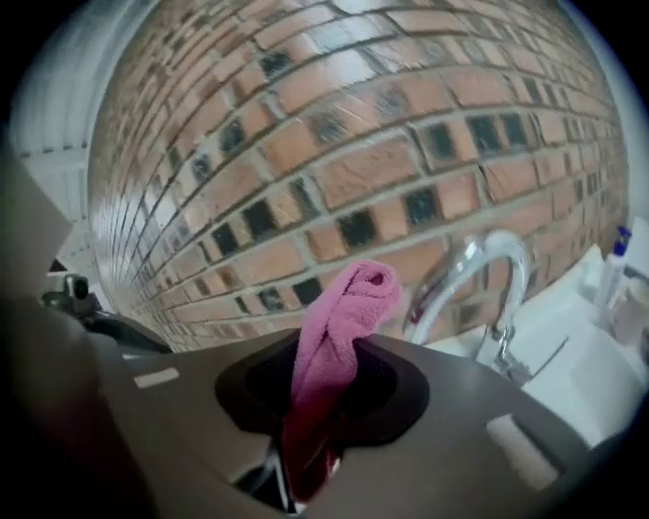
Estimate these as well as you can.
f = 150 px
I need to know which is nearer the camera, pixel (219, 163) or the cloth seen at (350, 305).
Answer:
cloth seen at (350, 305)
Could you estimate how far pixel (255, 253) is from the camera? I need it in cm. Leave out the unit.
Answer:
21.3
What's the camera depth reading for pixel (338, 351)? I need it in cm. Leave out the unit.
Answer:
7.5
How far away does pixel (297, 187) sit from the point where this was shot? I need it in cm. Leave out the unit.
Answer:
16.7
